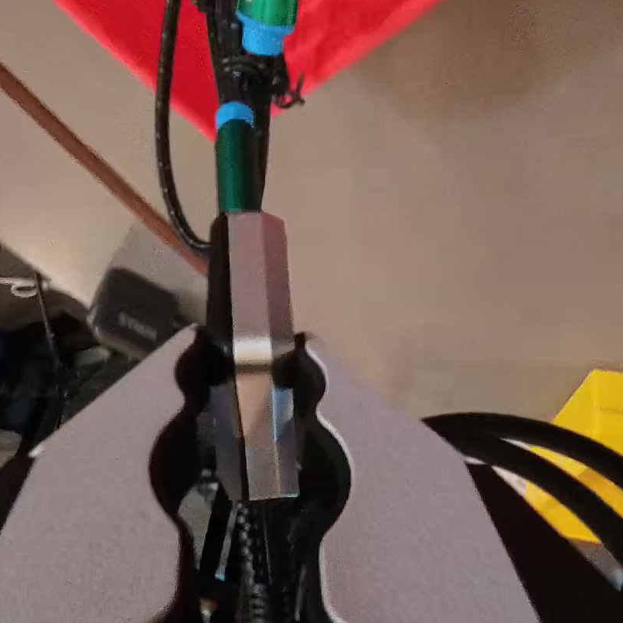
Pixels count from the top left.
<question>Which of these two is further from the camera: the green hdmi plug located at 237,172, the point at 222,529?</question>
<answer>The point at 222,529, I'd say.</answer>
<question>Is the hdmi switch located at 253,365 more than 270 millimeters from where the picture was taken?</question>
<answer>No.</answer>
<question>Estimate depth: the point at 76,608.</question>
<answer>That's 6.5 centimeters.</answer>
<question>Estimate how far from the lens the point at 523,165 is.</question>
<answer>I'd estimate 45.4 centimeters.</answer>
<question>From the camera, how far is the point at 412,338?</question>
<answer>Close to 63.1 centimeters.</answer>
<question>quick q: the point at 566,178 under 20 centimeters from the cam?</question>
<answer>No.</answer>
